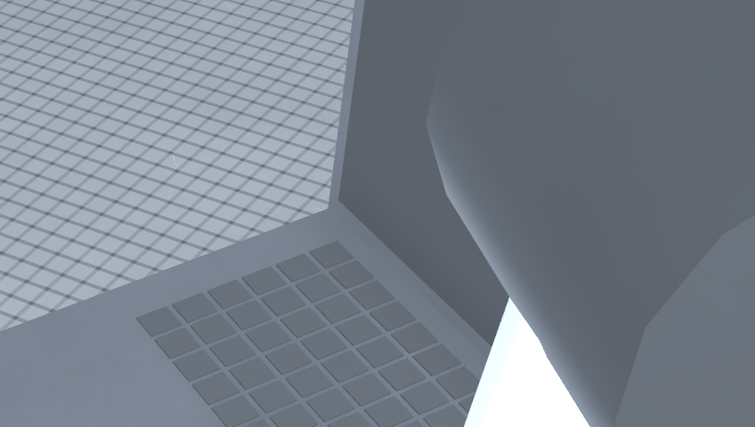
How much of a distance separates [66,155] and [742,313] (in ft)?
2.461

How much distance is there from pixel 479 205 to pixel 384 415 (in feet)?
1.528

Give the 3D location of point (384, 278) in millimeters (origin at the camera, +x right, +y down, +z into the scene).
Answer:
(3, 32, 962)

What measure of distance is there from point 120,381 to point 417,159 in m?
0.172

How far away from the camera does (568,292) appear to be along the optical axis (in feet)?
1.266

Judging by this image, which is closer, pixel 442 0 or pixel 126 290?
pixel 442 0

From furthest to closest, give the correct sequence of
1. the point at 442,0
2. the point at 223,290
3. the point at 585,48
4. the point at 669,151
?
1. the point at 223,290
2. the point at 442,0
3. the point at 585,48
4. the point at 669,151

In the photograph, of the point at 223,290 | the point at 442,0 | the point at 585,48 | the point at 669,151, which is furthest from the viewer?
the point at 223,290

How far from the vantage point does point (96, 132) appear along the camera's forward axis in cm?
109.1

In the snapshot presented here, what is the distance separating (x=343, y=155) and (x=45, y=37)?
0.268 m

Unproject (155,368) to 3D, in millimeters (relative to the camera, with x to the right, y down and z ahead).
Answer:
(-102, 72, 911)

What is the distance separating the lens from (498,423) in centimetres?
43.5

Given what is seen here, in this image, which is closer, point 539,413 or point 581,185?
point 581,185

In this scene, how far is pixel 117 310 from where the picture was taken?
94.6 centimetres

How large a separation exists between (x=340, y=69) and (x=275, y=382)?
0.289m

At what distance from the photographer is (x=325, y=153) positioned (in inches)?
42.15

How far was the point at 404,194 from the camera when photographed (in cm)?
94.5

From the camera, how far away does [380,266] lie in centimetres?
97.0

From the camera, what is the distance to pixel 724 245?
13.87 inches

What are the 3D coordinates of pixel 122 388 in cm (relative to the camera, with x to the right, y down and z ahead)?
(-11.6, 8.0, 90.0)

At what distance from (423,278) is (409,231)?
0.078 feet

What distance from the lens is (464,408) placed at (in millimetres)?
884
